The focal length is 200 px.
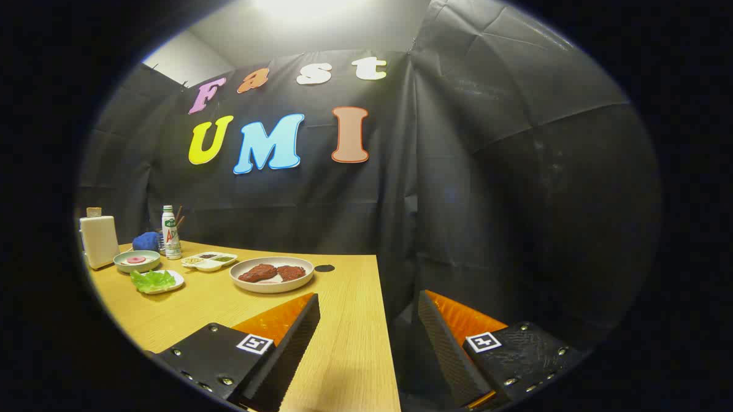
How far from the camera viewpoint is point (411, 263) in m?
0.712

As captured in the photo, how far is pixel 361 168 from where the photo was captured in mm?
735

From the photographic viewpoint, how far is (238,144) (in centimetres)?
72.9

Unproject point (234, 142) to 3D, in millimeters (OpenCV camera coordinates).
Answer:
(-601, -339, 728)

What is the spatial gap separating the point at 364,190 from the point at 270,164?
1.285 ft

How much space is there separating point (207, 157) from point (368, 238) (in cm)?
87.5

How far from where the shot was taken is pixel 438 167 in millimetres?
689

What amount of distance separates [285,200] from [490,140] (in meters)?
0.788

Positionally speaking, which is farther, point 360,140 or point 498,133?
point 360,140

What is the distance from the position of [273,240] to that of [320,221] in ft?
0.704

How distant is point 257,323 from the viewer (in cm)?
7.5

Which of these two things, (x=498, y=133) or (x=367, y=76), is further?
(x=367, y=76)

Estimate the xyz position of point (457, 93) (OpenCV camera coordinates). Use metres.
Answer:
(0.339, -0.498, 0.594)

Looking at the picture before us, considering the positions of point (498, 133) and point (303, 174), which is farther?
point (303, 174)

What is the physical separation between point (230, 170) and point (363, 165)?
0.585 metres

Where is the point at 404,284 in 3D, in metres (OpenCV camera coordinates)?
(0.143, 0.338, 0.698)

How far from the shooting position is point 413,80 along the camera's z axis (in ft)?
2.263

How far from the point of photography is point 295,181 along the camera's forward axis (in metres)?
0.730

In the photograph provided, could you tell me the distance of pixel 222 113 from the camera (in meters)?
0.724

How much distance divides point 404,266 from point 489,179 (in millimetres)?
472

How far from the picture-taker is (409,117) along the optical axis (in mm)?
709
